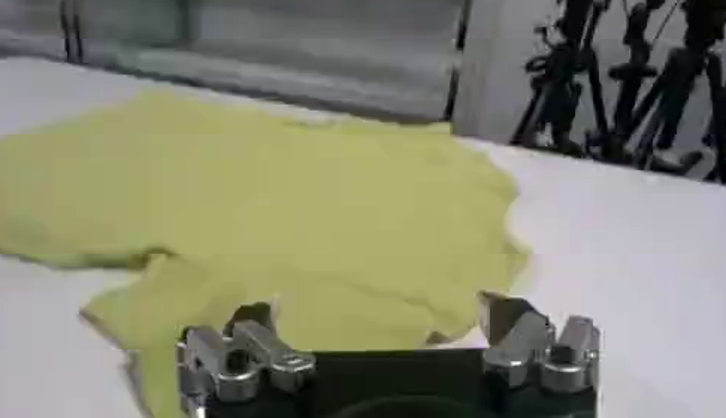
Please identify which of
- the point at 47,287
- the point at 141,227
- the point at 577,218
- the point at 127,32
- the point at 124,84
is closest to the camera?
the point at 47,287

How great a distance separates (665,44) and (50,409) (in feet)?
4.490

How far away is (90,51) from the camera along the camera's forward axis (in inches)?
50.85

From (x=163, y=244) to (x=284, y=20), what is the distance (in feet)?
4.411

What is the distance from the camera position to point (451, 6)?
1.399m

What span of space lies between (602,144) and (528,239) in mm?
940

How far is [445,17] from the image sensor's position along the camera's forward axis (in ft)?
4.644

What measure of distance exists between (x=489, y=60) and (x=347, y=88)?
22.44 inches

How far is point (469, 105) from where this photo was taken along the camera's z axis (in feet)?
5.125

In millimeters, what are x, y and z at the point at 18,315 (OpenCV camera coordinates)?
(-192, 59, 278)

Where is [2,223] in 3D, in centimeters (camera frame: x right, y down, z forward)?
(-26.3, 1.0, 36.2)

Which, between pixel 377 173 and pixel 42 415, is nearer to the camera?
pixel 42 415

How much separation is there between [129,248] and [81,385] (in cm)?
12.5

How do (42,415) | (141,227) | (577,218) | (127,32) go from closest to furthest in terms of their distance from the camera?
(42,415) → (141,227) → (577,218) → (127,32)

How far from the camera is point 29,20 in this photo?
1.565m

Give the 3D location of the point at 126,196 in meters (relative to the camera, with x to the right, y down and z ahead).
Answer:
(-0.197, -0.011, 0.414)

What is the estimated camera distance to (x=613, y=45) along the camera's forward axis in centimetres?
140.8

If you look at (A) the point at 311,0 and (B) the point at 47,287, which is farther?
(A) the point at 311,0

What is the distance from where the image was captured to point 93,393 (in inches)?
9.18

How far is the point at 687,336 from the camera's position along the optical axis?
0.299 meters

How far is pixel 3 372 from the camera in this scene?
24.1 centimetres

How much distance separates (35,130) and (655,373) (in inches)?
23.26

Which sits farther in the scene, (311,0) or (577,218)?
(311,0)
